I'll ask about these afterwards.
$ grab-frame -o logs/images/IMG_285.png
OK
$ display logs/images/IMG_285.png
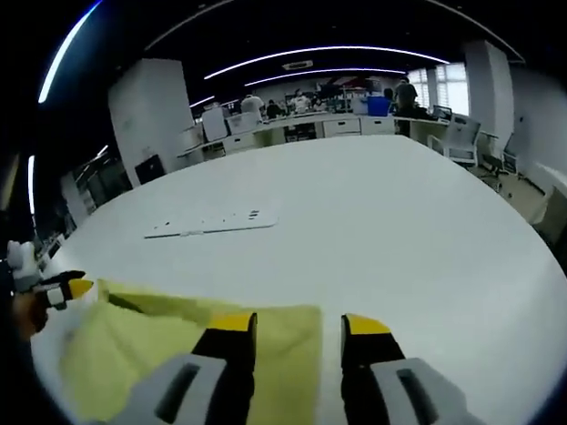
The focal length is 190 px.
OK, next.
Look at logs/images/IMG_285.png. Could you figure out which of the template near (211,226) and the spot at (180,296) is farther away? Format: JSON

{"estimate": "template near (211,226)"}

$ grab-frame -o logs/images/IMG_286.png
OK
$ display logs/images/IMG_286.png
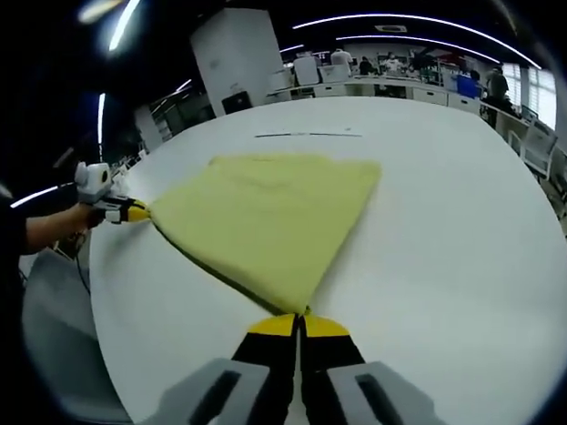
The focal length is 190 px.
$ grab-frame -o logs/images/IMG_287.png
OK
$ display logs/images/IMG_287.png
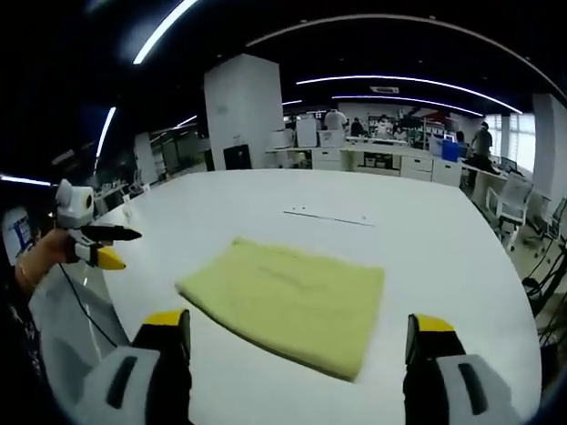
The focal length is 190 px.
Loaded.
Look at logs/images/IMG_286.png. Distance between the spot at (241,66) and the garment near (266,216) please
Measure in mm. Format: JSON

{"estimate_mm": 3024}

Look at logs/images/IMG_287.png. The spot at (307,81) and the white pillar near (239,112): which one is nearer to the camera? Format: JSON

{"estimate": "white pillar near (239,112)"}

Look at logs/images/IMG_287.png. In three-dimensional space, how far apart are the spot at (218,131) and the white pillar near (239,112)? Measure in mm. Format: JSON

{"estimate_mm": 569}

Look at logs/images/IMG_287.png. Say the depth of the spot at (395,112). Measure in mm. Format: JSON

{"estimate_mm": 4813}

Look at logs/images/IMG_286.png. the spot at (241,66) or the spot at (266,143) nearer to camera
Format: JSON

{"estimate": "spot at (266,143)"}

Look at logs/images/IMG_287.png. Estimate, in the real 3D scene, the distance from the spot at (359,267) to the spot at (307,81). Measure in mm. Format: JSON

{"estimate_mm": 5573}

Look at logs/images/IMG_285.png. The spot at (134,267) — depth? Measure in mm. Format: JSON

{"estimate_mm": 243}

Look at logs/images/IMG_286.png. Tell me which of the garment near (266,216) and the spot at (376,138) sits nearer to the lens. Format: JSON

{"estimate": "garment near (266,216)"}

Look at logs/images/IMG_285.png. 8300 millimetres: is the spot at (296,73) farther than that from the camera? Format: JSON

{"estimate": false}

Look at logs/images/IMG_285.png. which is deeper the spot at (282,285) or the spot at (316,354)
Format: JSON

{"estimate": "spot at (282,285)"}

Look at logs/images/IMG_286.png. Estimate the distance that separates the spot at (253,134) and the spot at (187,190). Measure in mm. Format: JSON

{"estimate_mm": 299}

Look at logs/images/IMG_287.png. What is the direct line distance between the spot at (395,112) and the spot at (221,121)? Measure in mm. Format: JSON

{"estimate_mm": 5269}

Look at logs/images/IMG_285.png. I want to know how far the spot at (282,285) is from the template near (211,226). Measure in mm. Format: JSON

{"estimate_mm": 180}

